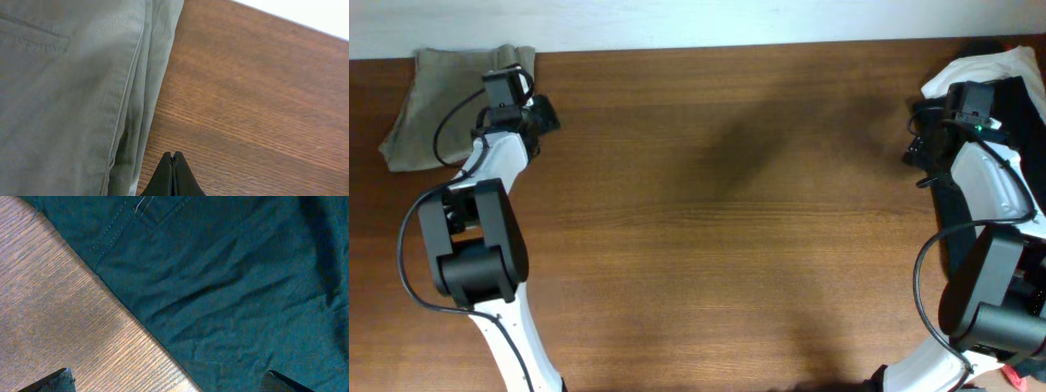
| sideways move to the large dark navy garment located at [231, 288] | 64 mm to the right |
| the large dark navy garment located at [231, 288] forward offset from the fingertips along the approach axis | 121 mm |
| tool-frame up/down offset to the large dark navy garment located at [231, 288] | 3 mm up |
